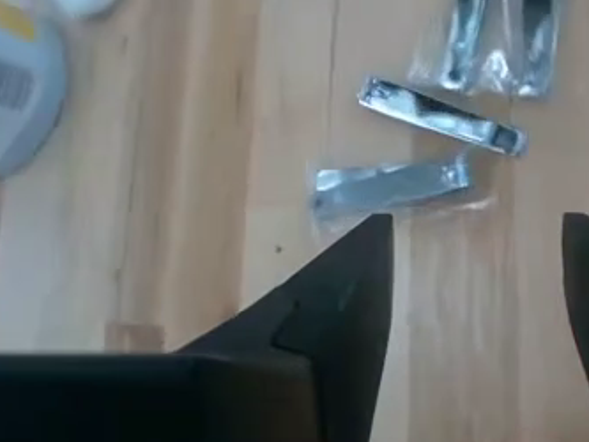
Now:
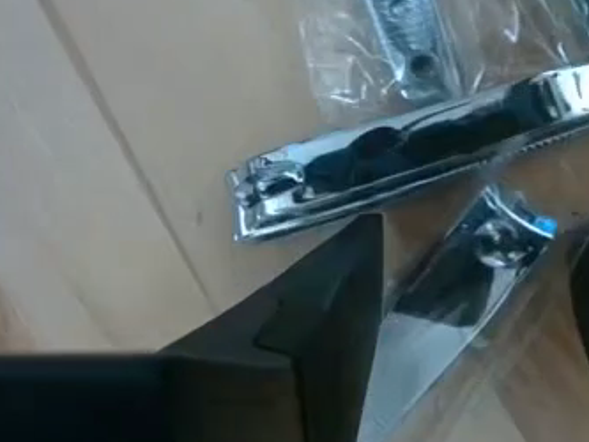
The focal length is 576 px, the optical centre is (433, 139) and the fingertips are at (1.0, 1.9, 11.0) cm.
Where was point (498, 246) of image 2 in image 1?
[450, 180]
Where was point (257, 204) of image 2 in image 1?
[368, 96]
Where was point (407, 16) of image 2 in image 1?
[460, 52]
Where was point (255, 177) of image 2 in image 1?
[373, 85]
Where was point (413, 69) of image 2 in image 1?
[449, 74]
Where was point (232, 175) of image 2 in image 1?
[367, 76]
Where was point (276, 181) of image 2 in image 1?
[380, 93]
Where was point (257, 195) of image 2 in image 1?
[370, 93]
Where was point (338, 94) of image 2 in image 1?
[417, 73]
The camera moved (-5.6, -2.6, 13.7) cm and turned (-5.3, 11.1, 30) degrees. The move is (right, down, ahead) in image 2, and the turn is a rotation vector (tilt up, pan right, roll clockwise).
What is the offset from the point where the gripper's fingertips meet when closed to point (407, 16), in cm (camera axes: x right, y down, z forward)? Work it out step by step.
In image 1: (460, 52)
Lens distortion: small
With the camera's turn undone = (460, 52) rotated by (5.3, -11.1, -30) degrees = (289, 24)
Shift in x = 289 - 407 = -118 px
Pixels from centre = 289 - 433 = -144 px
Depth = (focal length × move right - pixels from centre × move ahead) / shift = (576 × (-5.6) - (-144) × 13.7) / (-118) = (-3225.6 - (-1972.8)) / (-118) = -1252.8 / (-118) = 10.6 cm
Right of the camera = (x - centre x) × depth / focal length = (407 - 433) × 10.6 / 576 = -0.5 cm
Down from the camera = (y - centre y) × depth / focal length = (16 - 139) × 10.6 / 576 = -2.3 cm
Offset = (right, down, depth) - fingertips = (-0.5, -2.3, 10.6) - (1.0, 1.9, 11.0) = (-1.5, -4.2, -0.4) cm
Between the fingers? no
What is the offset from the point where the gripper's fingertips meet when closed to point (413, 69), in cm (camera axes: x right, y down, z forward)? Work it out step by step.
In image 1: (449, 74)
Lens distortion: small
With the camera's turn undone = (449, 74) rotated by (5.3, -11.1, -30) degrees = (291, 50)
Shift in x = 291 - 413 = -122 px
Pixels from centre = 291 - 433 = -142 px
Depth = (focal length × move right - pixels from centre × move ahead) / shift = (576 × (-5.6) - (-142) × 13.7) / (-122) = (-3225.6 - (-1945.4)) / (-122) = -1280.2 / (-122) = 10.5 cm
Right of the camera = (x - centre x) × depth / focal length = (413 - 433) × 10.5 / 576 = -0.4 cm
Down from the camera = (y - centre y) × depth / focal length = (69 - 139) × 10.5 / 576 = -1.3 cm
Offset = (right, down, depth) - fingertips = (-0.4, -1.3, 10.5) - (1.0, 1.9, 11.0) = (-1.4, -3.2, -0.5) cm
Between the fingers? no
